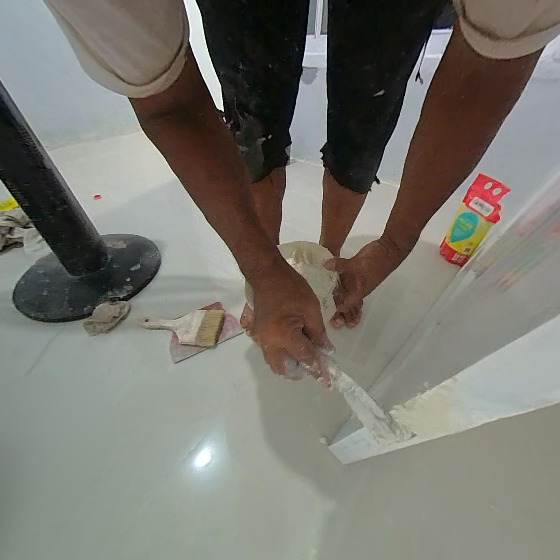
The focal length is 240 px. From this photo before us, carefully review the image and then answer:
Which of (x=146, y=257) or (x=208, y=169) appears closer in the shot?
(x=208, y=169)

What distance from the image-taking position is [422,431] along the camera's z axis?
226mm

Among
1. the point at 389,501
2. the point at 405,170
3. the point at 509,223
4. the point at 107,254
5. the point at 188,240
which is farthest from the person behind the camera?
the point at 188,240

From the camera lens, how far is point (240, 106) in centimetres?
39.6

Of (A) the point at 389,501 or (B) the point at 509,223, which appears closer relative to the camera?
(A) the point at 389,501

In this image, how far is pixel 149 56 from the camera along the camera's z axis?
219 millimetres

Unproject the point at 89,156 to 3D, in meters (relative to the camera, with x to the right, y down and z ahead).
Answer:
(-0.935, -0.606, 1.197)

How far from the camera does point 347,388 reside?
0.961 feet

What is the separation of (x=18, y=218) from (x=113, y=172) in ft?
1.654

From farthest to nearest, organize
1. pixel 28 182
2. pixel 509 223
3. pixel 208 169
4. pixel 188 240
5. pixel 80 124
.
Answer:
pixel 80 124 > pixel 188 240 > pixel 509 223 > pixel 28 182 > pixel 208 169

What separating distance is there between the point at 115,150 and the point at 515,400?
75.55 inches

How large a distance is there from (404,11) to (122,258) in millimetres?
872

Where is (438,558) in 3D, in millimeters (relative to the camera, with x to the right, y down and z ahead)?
(267, 469, 410)

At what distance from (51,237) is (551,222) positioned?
96.6 cm

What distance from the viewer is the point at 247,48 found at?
0.355 m

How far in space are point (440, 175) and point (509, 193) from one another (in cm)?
49.9

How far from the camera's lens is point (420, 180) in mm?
363

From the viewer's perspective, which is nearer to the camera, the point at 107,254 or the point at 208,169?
the point at 208,169

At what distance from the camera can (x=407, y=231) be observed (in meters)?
0.391

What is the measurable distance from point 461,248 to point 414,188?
0.552m

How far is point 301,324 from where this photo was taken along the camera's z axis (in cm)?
28.5

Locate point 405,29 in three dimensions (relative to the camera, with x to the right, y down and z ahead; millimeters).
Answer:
(189, -377, 367)

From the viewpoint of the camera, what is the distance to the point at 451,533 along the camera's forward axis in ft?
1.401
